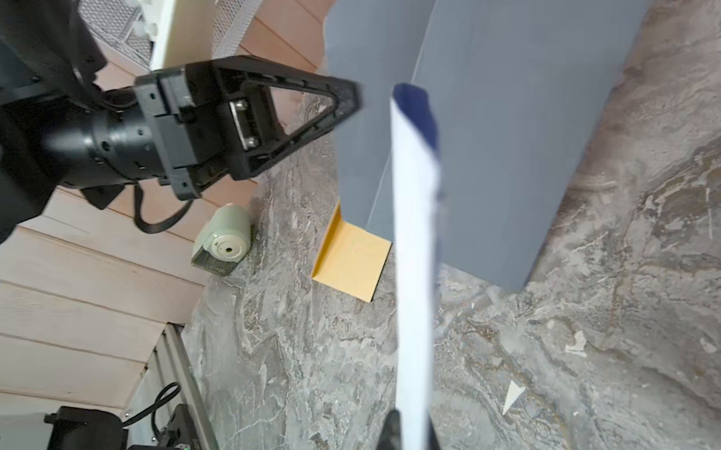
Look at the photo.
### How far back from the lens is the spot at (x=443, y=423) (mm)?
265 mm

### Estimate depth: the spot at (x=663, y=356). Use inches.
7.2 in

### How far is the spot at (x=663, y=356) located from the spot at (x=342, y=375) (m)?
0.251 m

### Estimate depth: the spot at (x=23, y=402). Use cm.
68.2 cm

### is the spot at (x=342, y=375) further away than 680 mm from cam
No

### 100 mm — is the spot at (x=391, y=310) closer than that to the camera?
No

